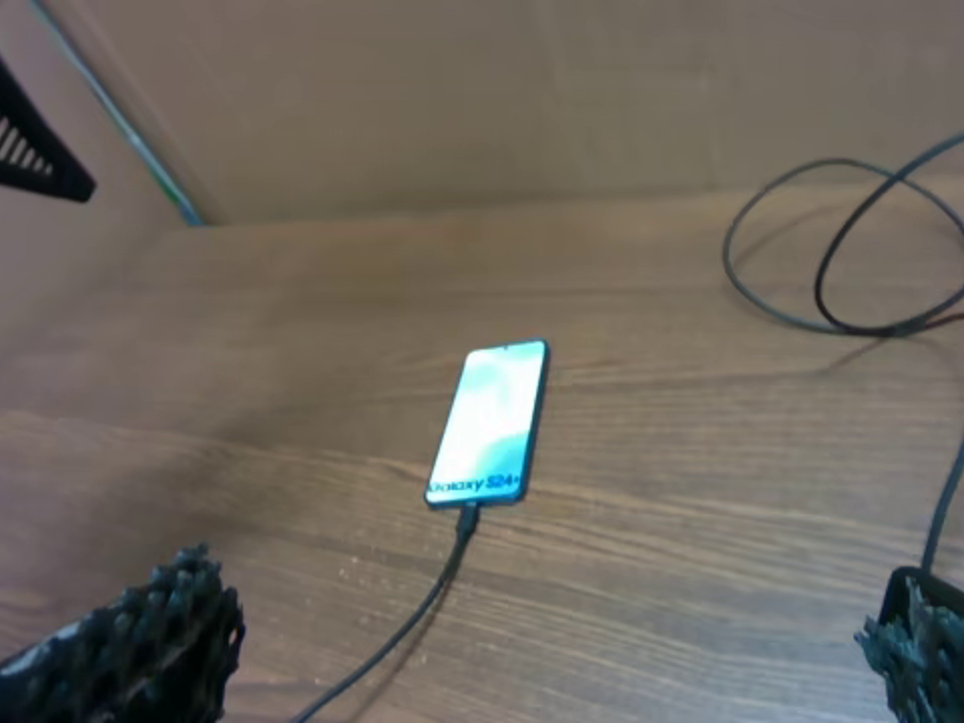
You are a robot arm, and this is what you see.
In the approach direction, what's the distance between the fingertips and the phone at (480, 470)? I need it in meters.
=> 0.320
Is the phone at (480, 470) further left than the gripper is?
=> Yes
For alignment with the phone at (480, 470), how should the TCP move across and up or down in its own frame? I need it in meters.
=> left by 0.063, down by 0.196
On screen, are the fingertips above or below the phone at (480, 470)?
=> Below
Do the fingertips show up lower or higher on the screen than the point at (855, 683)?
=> Higher
